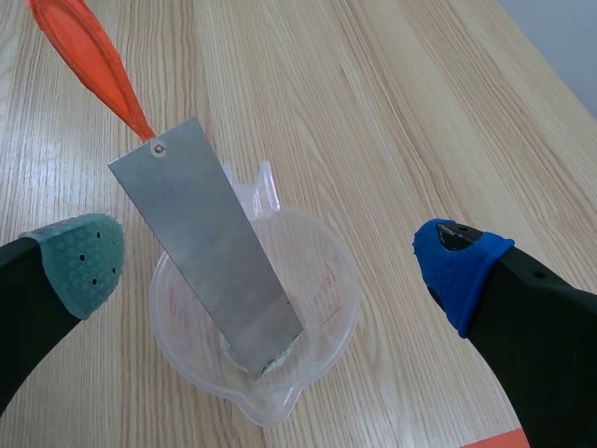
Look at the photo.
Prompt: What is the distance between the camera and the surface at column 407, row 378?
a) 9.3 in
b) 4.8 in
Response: a

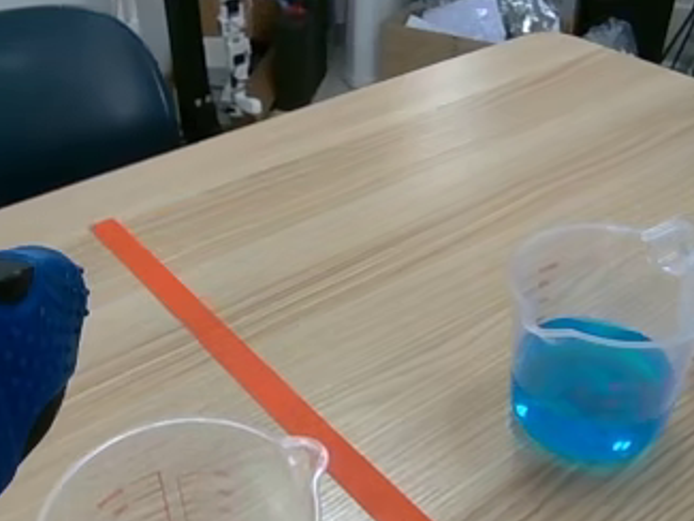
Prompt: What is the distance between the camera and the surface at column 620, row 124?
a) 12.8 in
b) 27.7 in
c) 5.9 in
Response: b

